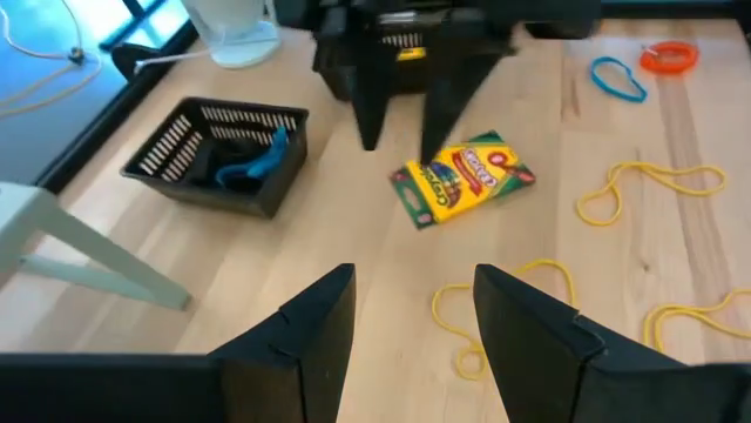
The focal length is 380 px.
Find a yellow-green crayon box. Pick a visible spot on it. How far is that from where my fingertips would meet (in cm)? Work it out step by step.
Where the fingertips would meet: pixel (414, 281), depth: about 11.0 cm
Yellow-green crayon box: pixel (475, 170), depth: about 35.2 cm
Ahead = object depth - fingertip depth = 35.2 - 11.0 = 24.2 cm
Right of the fingertips: about 8.0 cm
Down from the fingertips: about -6.0 cm
Total distance = sqrt(ahead^2 + right^2 + down^2) = sqrt(24.2^2 + 8.0^2 + (-6.0)^2) = 26.2 cm
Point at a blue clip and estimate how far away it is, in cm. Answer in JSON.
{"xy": [631, 98], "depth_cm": 39.1}
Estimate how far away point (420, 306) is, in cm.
29.9
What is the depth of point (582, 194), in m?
0.336
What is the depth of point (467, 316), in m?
0.289
